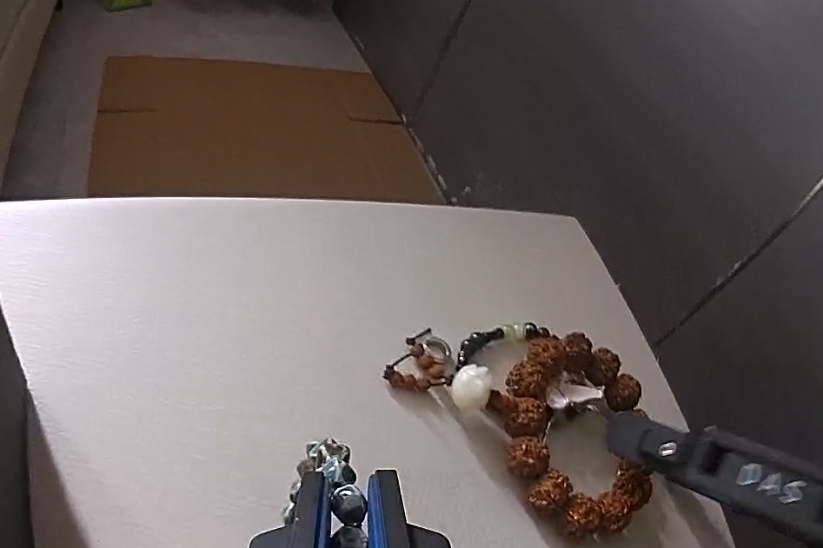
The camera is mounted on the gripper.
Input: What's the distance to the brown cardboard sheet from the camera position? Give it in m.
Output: 0.932
